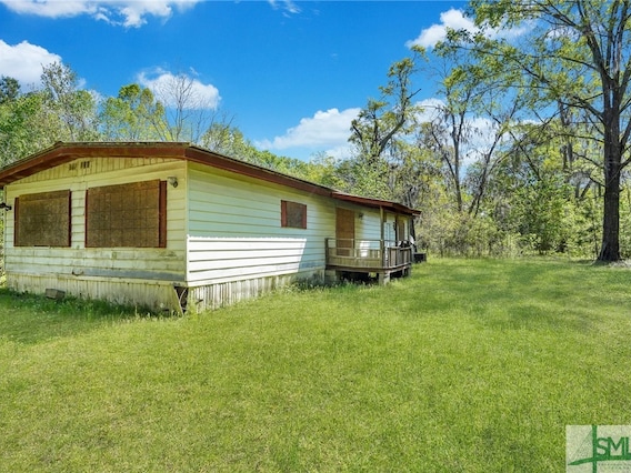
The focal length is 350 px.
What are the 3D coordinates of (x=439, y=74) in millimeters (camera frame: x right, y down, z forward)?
(8851, -11513, 24553)

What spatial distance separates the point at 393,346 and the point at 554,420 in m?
2.04

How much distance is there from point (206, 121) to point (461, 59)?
48.4 ft

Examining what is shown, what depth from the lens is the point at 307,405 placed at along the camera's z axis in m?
3.17

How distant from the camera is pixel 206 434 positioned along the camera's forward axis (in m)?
2.75

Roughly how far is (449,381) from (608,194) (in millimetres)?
16002

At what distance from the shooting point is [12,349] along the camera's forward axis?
4726mm

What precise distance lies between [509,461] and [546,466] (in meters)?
0.23

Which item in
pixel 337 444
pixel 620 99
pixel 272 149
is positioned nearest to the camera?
pixel 337 444

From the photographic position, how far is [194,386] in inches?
140

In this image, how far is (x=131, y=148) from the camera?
256 inches

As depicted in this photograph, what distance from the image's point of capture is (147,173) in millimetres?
6962

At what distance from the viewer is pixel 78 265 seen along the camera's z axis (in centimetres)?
793

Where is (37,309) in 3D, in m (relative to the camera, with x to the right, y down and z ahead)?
(-5.54, 1.45, 7.08)

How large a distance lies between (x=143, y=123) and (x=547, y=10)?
75.7ft

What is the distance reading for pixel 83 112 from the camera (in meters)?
20.1

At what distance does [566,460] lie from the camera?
2.41m

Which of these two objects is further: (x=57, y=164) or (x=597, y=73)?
(x=597, y=73)

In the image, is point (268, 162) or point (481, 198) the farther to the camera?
point (268, 162)

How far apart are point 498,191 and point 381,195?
11027 mm

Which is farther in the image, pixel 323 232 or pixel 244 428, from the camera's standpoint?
pixel 323 232

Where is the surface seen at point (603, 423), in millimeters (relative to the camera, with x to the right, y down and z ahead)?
(2380, 1544, 2806)

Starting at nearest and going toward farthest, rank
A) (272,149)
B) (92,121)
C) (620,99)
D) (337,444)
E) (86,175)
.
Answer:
(337,444)
(86,175)
(620,99)
(92,121)
(272,149)
